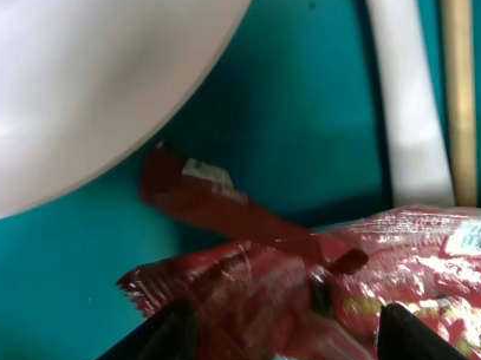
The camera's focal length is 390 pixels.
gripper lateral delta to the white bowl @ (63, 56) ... left 5.3 cm
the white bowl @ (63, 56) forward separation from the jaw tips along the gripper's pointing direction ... 2.4 cm
